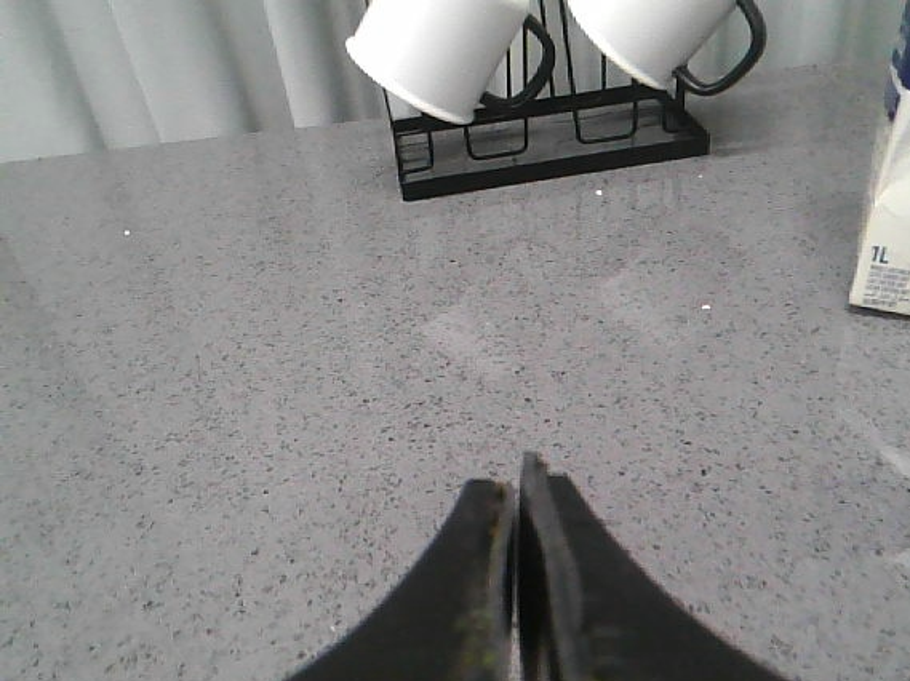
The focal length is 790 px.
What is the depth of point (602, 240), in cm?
48.3
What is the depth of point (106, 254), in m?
0.521
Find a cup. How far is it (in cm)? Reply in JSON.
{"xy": [432, 51], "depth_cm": 46.8}
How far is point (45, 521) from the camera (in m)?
0.329
